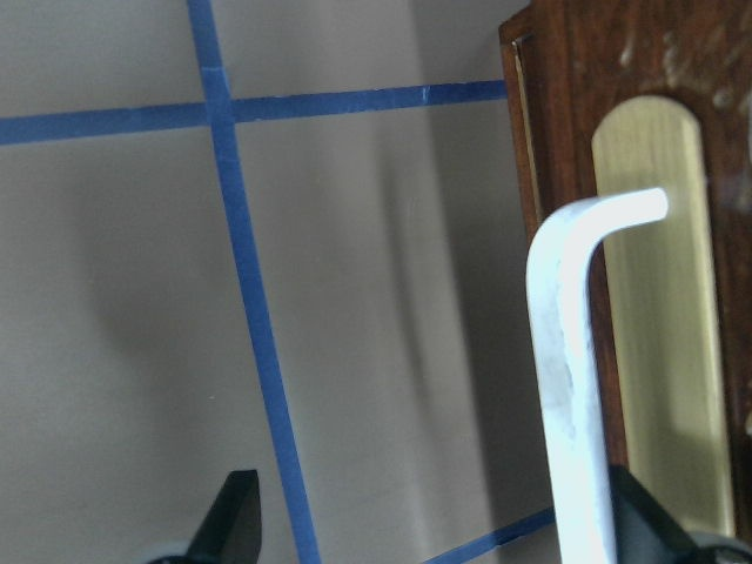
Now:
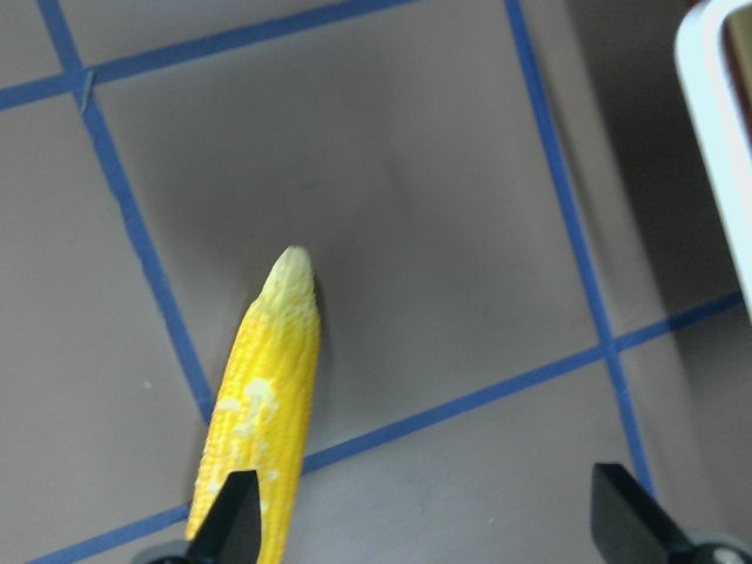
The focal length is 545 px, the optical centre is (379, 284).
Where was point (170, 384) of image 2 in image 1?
out of view
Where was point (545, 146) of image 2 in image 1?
[253, 351]
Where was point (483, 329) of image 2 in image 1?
out of view
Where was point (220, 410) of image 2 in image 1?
out of view
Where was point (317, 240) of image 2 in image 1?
out of view
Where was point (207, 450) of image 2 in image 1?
out of view
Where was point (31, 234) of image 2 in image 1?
out of view
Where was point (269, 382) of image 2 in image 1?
out of view
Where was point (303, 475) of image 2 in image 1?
out of view
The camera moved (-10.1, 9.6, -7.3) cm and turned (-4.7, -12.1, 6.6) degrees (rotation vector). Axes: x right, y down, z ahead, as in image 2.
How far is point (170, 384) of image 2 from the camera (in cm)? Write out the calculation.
In image 1: out of view, so can't triangulate
Depth by eye ≈ 30.2 cm
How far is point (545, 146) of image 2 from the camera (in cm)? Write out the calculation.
In image 1: (253, 351)
Lens distortion: small
With the camera's turn undone = (253, 351) rotated by (4.7, 12.1, -6.6) degrees = (376, 312)
Parallax in x = 376 − 545 = -169 px
Pixels from centre = 376 − 379 = -3 px
Depth = (focal length × move right − pixels from centre × move ahead) ÷ parallax = (545 × (-10.1) − (-3) × (-7.3)) ÷ (-169) = (-5504.5 − 21.9) ÷ (-169) = -5526.4 ÷ (-169) = 32.7 cm
